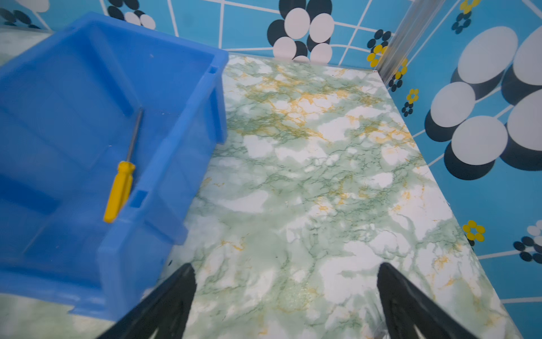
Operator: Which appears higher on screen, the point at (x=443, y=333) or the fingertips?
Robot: the fingertips
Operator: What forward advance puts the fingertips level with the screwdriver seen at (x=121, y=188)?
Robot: about 12.0 cm
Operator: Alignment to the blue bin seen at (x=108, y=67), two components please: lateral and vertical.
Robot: left 20.8 cm, then up 8.6 cm
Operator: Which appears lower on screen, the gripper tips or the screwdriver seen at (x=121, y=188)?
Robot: the gripper tips
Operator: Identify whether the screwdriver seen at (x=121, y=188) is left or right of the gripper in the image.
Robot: left
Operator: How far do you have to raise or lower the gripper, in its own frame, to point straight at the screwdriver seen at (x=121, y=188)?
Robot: down 2.9 cm
